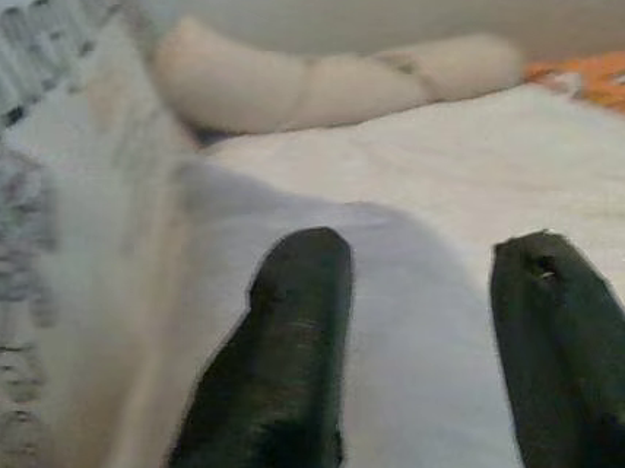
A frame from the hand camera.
Which is farther from the spot the photo was taken from, the surface at column 285, row 379 or the surface at column 494, row 279? Reply in plain English. -> The surface at column 494, row 279, I'd say.
Which is farther from the spot the photo was taken from, the surface at column 567, row 360 or the surface at column 22, row 401? Reply in plain English. -> The surface at column 22, row 401, I'd say.
Which is farther from the spot the photo was taken from, the surface at column 27, row 69 or the surface at column 59, row 325? Reply in plain English. -> The surface at column 27, row 69, I'd say.
